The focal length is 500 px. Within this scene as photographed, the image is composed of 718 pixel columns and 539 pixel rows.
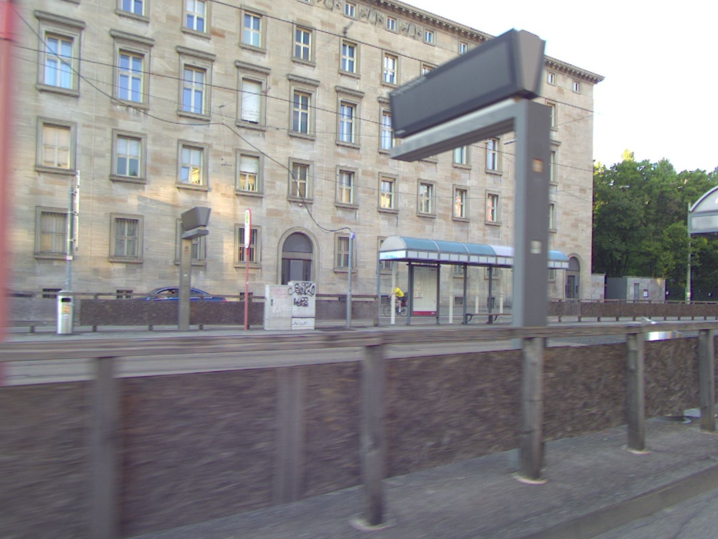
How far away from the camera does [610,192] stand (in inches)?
2123

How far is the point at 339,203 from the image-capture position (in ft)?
108

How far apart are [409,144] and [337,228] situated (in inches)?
1099

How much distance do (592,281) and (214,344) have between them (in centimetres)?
4426

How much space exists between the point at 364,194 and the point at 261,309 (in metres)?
19.9

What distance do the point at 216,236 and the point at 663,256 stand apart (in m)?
45.1

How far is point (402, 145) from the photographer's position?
5.12m

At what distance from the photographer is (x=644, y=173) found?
57.6 metres

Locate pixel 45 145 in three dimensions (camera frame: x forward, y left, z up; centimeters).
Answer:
(2426, 1562, 591)

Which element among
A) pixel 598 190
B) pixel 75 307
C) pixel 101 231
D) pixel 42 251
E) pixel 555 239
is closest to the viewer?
pixel 75 307

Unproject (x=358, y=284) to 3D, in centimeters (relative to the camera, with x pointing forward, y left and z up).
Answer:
(3366, 7, -98)

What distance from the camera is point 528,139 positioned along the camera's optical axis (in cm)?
393

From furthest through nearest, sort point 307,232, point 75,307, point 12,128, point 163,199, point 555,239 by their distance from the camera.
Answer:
point 555,239
point 307,232
point 163,199
point 75,307
point 12,128

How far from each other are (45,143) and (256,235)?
38.3ft

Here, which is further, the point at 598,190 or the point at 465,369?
the point at 598,190

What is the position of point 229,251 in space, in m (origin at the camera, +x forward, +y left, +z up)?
(28.88, 7.53, 1.00)

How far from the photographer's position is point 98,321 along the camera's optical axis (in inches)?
509

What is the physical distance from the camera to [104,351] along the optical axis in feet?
33.0

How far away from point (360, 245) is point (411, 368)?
24545 mm

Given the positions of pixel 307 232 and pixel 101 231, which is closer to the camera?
pixel 101 231

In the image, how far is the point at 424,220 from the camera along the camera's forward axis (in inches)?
1448

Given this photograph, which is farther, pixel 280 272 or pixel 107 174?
pixel 280 272

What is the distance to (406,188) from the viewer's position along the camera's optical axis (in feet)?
118
